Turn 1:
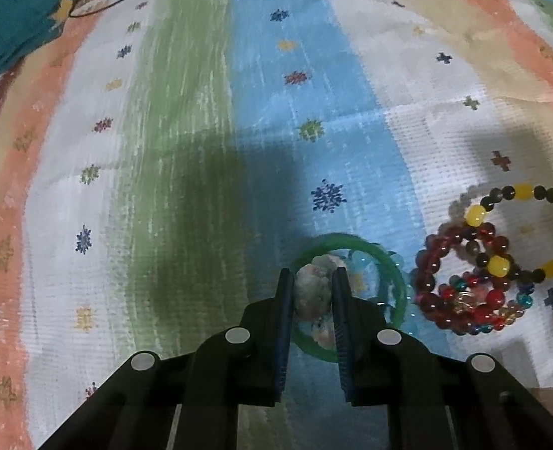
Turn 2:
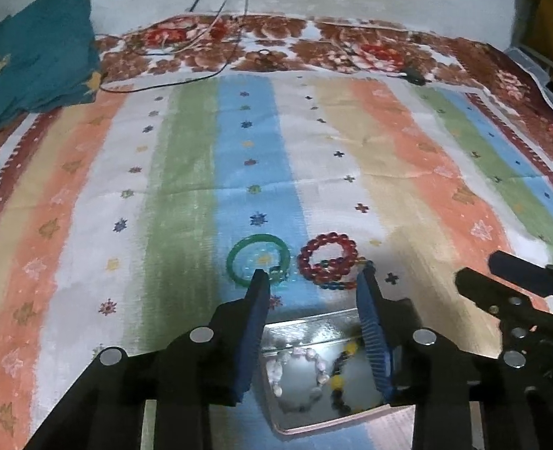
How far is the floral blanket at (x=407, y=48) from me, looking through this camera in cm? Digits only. 83.4
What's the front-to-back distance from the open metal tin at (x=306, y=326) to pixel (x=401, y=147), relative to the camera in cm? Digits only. 26.4
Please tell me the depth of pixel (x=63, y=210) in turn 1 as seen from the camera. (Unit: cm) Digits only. 22.0
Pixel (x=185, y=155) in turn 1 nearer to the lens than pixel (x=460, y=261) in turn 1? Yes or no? No.
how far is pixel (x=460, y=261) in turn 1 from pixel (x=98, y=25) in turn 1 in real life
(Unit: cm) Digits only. 53.9
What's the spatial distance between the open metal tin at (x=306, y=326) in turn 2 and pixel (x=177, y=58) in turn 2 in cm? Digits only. 78.8
